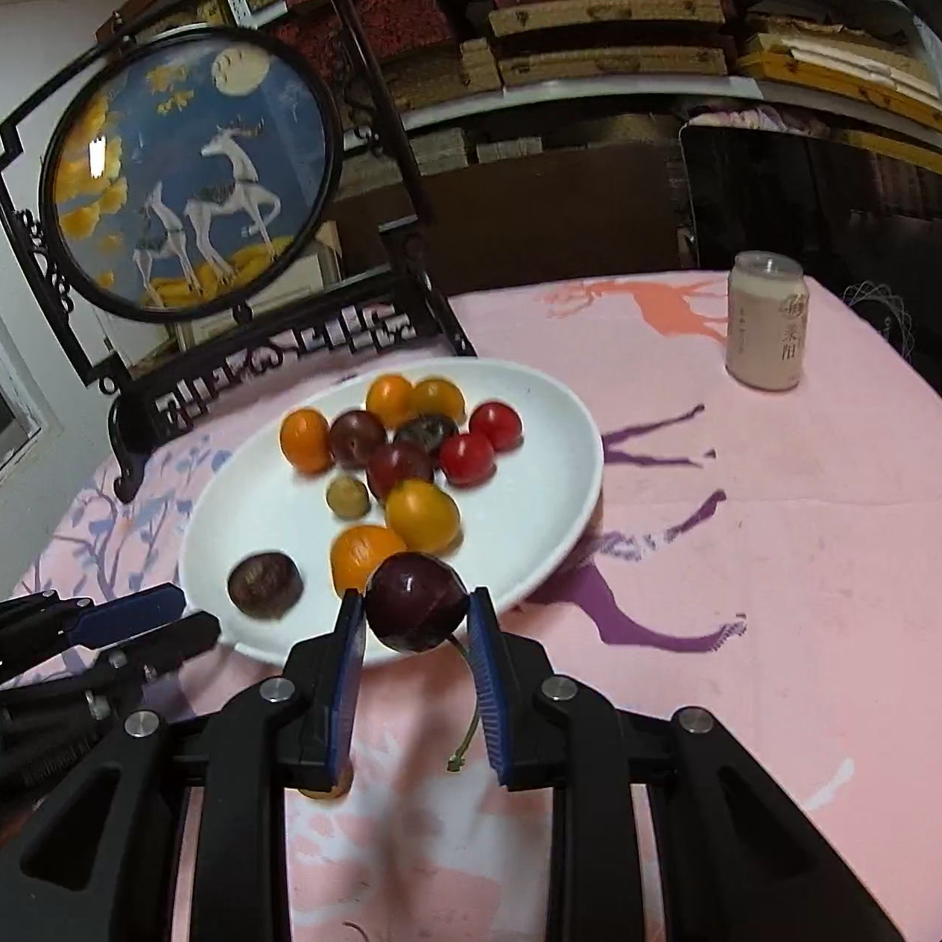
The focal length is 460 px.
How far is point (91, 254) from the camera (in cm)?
31.9
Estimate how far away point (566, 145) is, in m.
0.822
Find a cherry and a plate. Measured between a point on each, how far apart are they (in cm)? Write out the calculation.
Cherry: pixel (418, 610), depth ~ 11.5 cm
Plate: pixel (563, 454), depth ~ 25.0 cm
Gap in the image plane ~ 9.5 cm
Depth gap = 25.0 - 11.5 = 13.5 cm
Total distance = sqrt(gap in the image plane**2 + depth gap**2) = sqrt(9.5**2 + 13.5**2) = 16.5 cm
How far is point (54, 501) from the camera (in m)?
0.993
